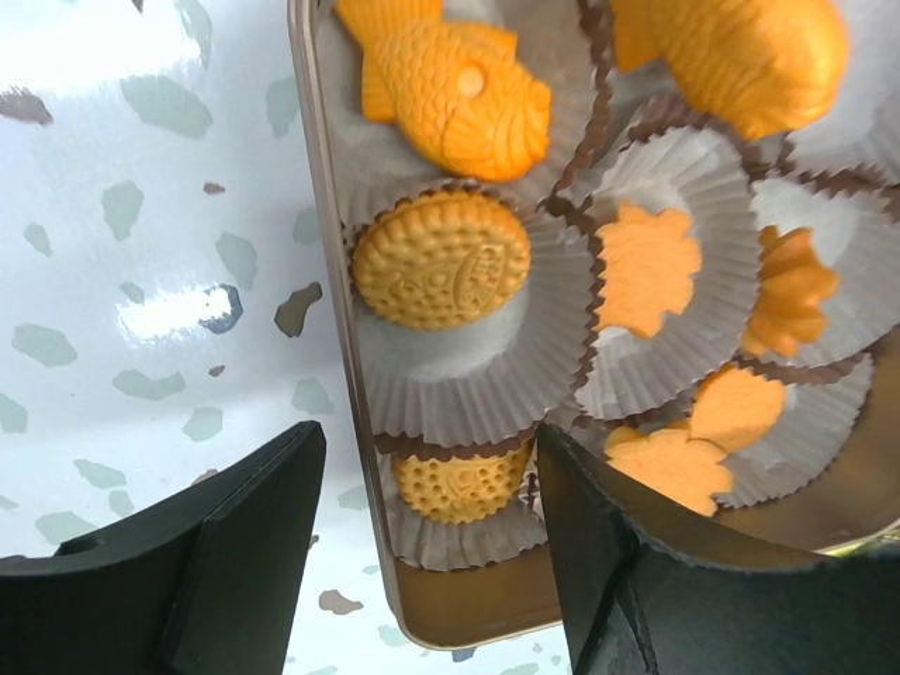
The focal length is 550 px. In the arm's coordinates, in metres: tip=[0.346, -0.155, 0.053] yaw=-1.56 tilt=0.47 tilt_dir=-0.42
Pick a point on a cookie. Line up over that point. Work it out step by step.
Cookie: pixel (439, 263)
Going straight down, the gripper lands at: (412, 380)
Offset right in the image: about 0.005 m
Offset up in the image: about 0.044 m
Image right, in the arm's axes = (cos(yaw), sin(yaw)) = (cos(-1.56), sin(-1.56)) = (0.011, -1.000)
Image up, in the arm's axes = (-sin(yaw), cos(yaw)) = (1.000, 0.011)
Move = offset right * image right + offset up * image up = 0.005 * (0.011, -1.000) + 0.044 * (1.000, 0.011) = (0.044, -0.005) m
Target = tip + move = (0.346, -0.155) + (0.044, -0.005) = (0.390, -0.160) m
Length of the move = sqrt(0.044^2 + (-0.005)^2) = 0.044 m
Lined up before the move (within 0.02 m)? 0.044 >= 0.02, so no
